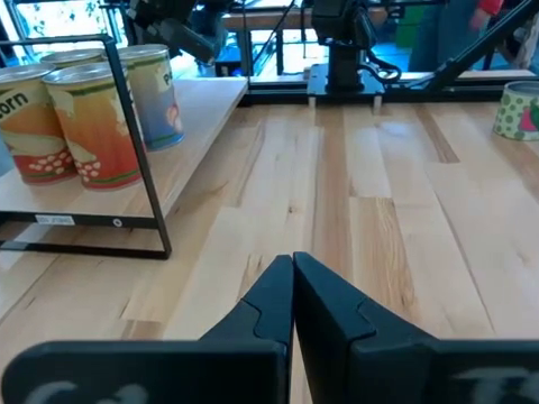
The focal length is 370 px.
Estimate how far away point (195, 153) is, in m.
0.39
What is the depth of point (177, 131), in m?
0.41
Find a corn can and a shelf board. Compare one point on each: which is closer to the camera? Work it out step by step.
Corn can: at (81, 84), depth ≈ 28.4 cm
Shelf board: at (209, 95), depth ≈ 55.9 cm
Depths: 28.4 < 55.9
Closer: corn can
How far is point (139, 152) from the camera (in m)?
0.26
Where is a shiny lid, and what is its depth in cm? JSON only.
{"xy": [9, 74], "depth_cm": 32.1}
